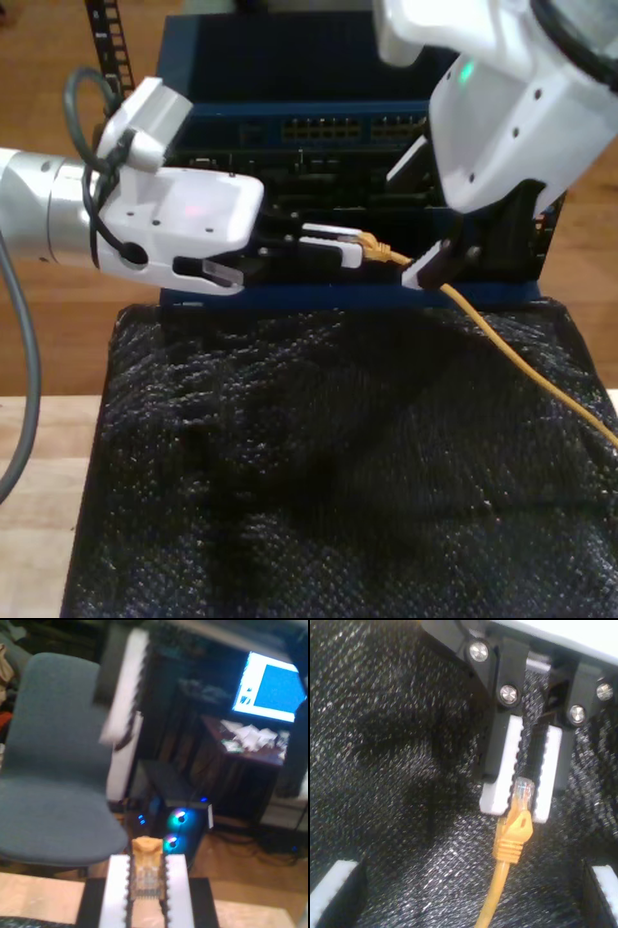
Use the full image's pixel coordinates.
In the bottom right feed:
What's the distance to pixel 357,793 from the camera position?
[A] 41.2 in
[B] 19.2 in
B
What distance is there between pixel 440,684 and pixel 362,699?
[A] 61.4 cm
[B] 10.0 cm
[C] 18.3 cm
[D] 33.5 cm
B
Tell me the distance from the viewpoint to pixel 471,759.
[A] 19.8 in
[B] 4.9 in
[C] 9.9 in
A
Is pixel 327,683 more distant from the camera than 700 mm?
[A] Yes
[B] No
B
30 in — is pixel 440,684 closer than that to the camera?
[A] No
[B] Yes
B
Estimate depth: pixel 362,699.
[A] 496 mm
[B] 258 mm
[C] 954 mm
A
